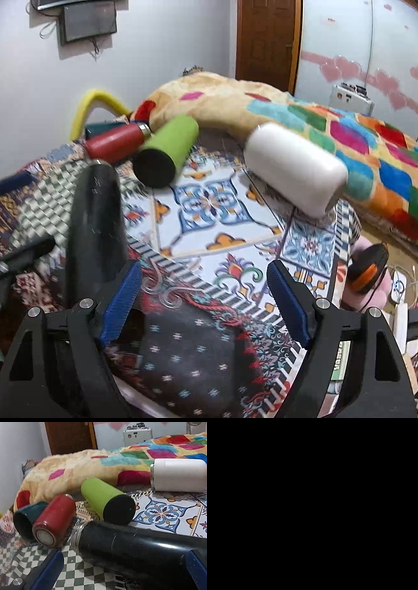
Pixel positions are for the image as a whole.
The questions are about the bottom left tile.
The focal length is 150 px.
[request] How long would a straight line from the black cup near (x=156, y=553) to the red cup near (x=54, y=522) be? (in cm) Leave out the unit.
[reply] 18
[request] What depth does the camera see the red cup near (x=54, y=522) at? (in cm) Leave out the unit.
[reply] 25
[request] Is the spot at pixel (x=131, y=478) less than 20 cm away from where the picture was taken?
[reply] No
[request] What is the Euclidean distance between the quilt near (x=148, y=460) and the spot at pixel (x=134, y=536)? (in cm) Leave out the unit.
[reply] 63
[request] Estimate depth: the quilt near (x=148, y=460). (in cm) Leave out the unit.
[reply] 69
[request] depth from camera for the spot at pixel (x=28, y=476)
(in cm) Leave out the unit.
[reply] 76
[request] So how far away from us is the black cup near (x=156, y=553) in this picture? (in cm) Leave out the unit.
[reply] 13
